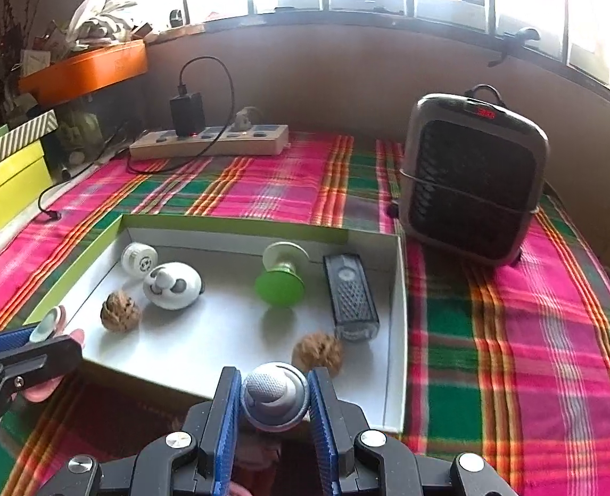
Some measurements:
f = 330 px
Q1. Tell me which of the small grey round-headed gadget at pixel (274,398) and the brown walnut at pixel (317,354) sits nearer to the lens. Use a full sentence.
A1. Comparing how far the small grey round-headed gadget at pixel (274,398) and the brown walnut at pixel (317,354) are from the camera, the nearer is the small grey round-headed gadget.

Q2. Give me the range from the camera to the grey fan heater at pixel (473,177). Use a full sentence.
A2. The grey fan heater at pixel (473,177) appears at a camera distance of 22.1 cm.

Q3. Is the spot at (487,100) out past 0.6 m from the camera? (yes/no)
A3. No.

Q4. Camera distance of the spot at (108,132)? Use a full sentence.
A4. Along the camera's viewing axis, the spot at (108,132) is 53.1 cm out.

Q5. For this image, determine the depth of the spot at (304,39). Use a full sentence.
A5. The estimated depth of the spot at (304,39) from the camera is 47.8 cm.

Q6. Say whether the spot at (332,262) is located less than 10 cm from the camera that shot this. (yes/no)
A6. No.

